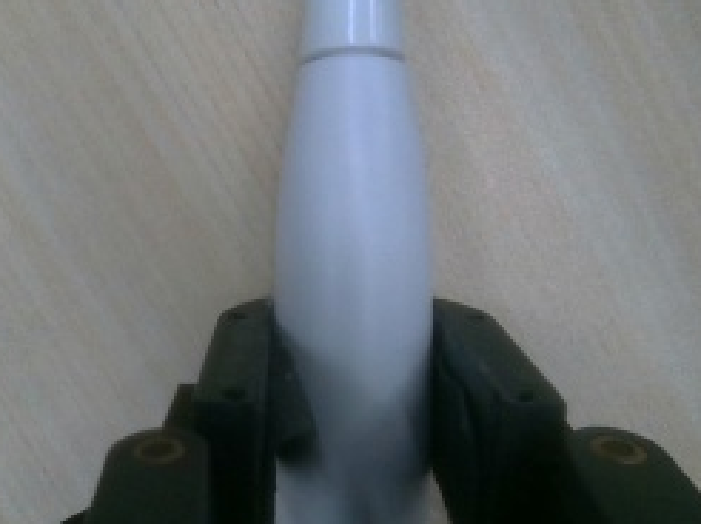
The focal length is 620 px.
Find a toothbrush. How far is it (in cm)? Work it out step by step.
Pixel: (354, 254)
Opposite edges: (274, 307), (428, 307)
Span in the image = 428 - 274 = 154 px
Physical span ≈ 2.2 cm
Distance from the camera = focal length × physical span / span in the image = 620 × 2.2 / 154 = 8.9 cm
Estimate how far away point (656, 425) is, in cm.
11.3
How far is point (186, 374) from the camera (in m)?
0.114
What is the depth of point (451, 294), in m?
0.111
